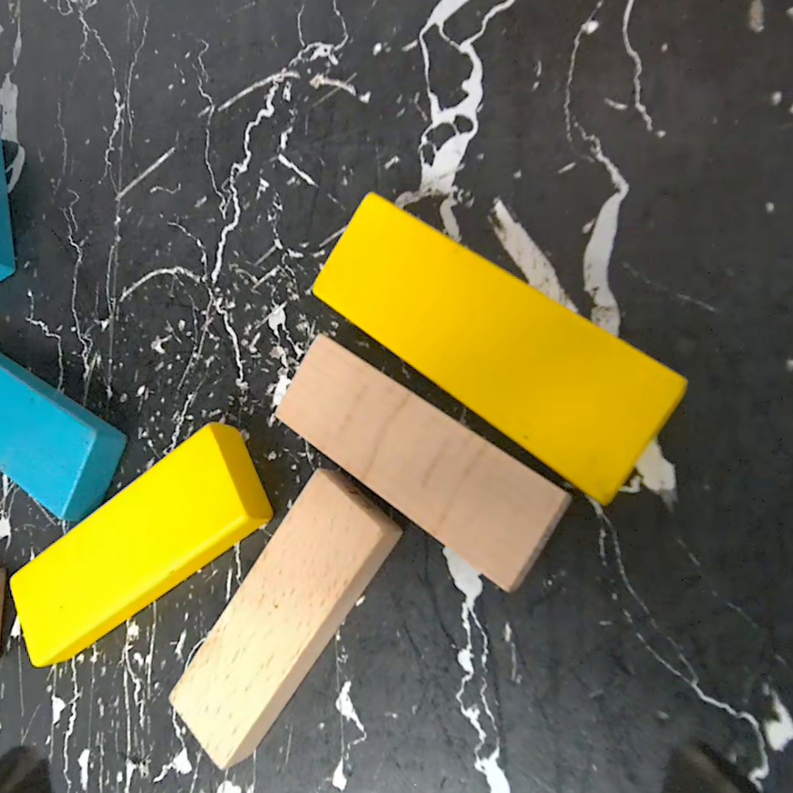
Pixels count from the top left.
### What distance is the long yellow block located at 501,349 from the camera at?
I'd say 14.8 cm.

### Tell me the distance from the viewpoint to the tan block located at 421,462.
It's roughly 15.4 cm from the lens.

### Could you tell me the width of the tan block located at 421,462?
About 2.5 cm across.

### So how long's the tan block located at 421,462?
Roughly 7.5 cm.

